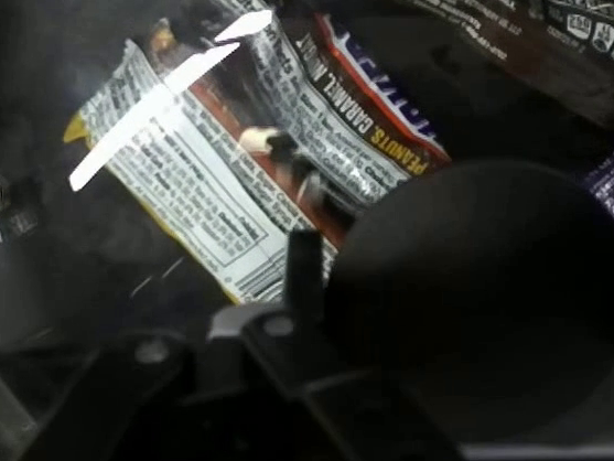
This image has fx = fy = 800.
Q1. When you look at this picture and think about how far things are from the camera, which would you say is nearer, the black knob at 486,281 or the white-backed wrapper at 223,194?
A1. The black knob

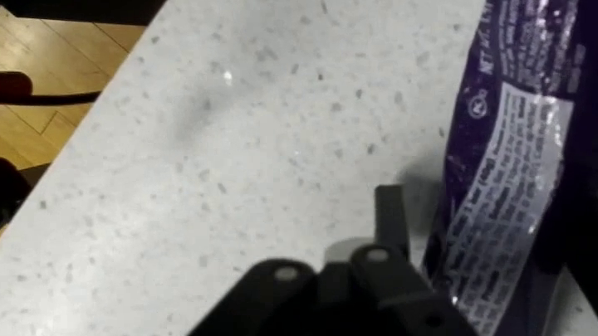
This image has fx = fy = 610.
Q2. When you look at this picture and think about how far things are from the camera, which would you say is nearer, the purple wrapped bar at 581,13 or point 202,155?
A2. The purple wrapped bar at 581,13

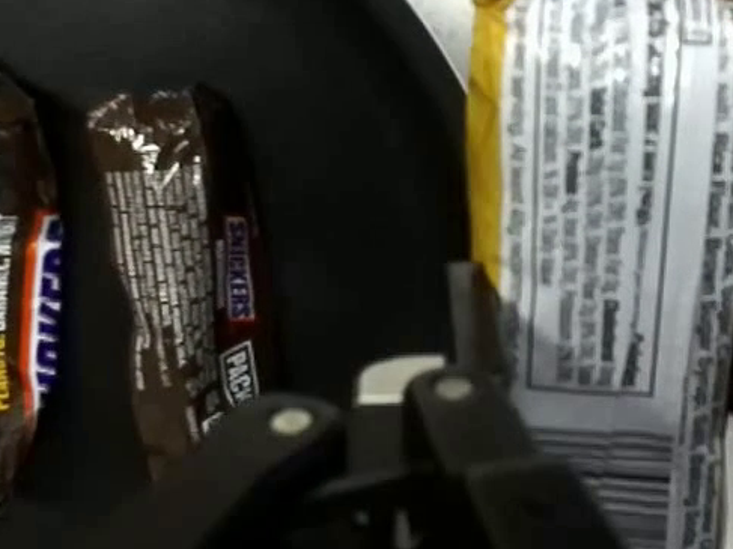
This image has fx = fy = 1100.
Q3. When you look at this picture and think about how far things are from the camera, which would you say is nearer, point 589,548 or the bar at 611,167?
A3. Point 589,548

